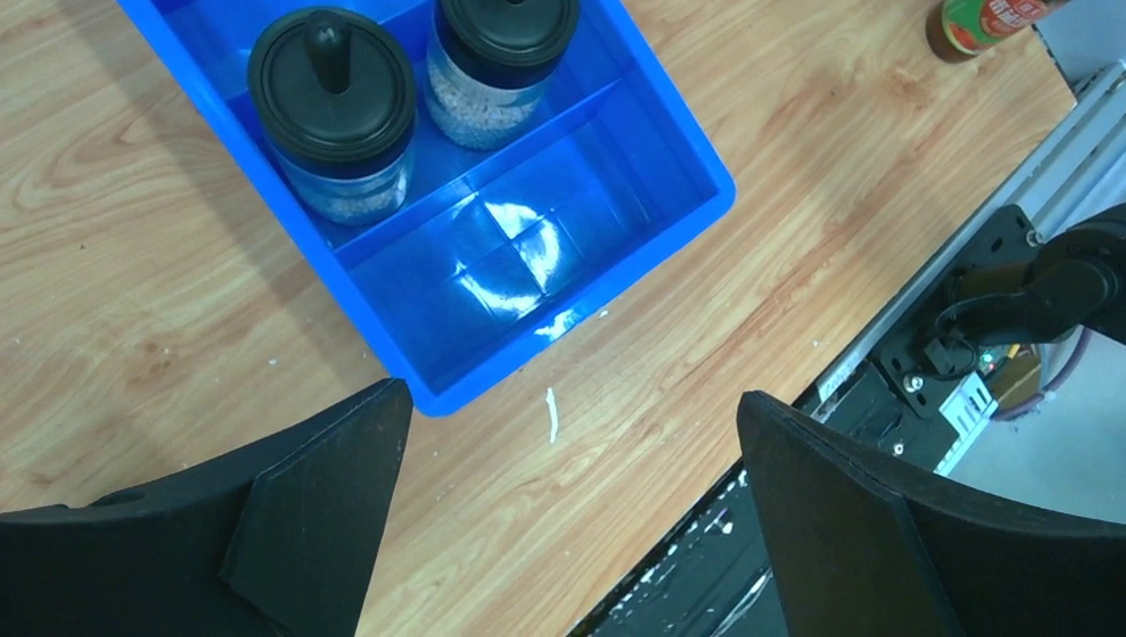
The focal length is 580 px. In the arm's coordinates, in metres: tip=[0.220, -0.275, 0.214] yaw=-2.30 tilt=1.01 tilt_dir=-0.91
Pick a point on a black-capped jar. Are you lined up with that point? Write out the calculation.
Black-capped jar: at (329, 78)
Going straight down, the gripper lands at: (499, 392)
Error right in the image: about -0.074 m
Error up in the image: about 0.111 m
Image right, in the arm's axes = (cos(yaw), sin(yaw)) = (cos(-2.30), sin(-2.30)) = (-0.666, -0.746)
Image up, in the arm's axes = (-sin(yaw), cos(yaw)) = (0.746, -0.666)
Move = error right * image right + error up * image up = -0.074 * (-0.666, -0.746) + 0.111 * (0.746, -0.666) = (0.132, -0.019) m
New position = tip + move = (0.220, -0.275) + (0.132, -0.019) = (0.352, -0.294) m
Length of the move = sqrt(0.132^2 + (-0.019)^2) = 0.133 m
Lined up (within 0.02 m)? 0.133 >= 0.02, so no
